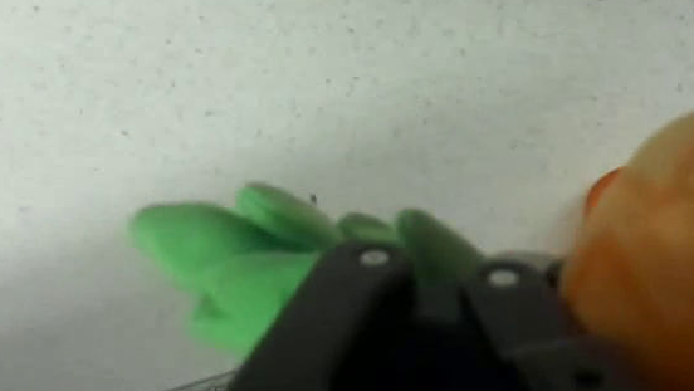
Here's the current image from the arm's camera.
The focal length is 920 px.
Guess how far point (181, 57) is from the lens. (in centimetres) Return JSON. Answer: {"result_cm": 40.2}
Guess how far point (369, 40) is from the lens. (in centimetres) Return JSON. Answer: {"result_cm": 39.1}
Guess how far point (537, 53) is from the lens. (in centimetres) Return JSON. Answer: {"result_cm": 38.9}
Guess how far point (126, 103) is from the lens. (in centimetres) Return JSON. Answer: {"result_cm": 42.2}
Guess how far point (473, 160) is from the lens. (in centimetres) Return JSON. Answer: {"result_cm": 43.6}
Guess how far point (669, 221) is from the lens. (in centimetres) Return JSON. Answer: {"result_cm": 11.6}
